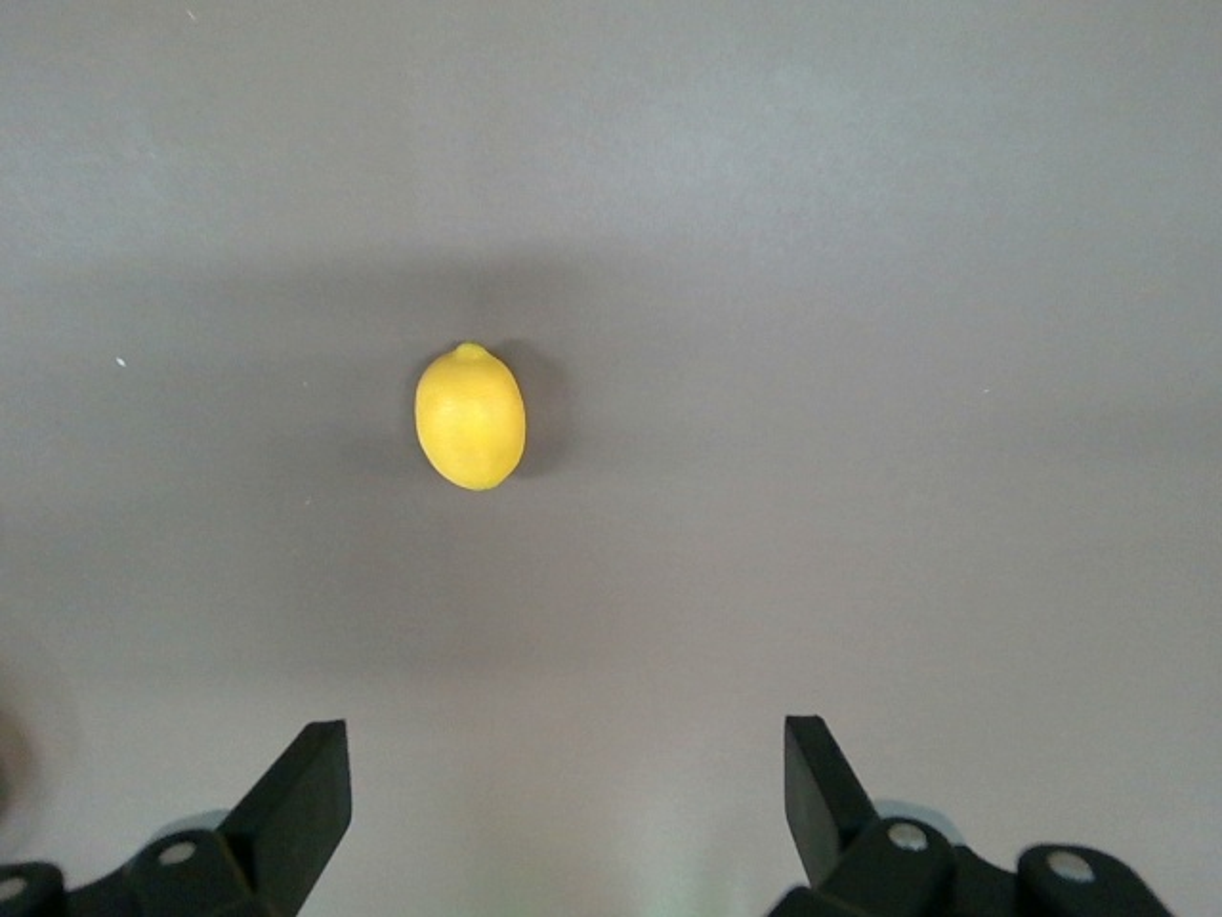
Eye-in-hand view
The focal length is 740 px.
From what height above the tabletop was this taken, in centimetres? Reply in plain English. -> The camera is 46.9 cm above the tabletop.
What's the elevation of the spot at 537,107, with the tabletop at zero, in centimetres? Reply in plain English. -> The spot at 537,107 is 0.0 cm above the tabletop.
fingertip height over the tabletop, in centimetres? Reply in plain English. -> The tool tip's height over the tabletop is 33.4 cm.
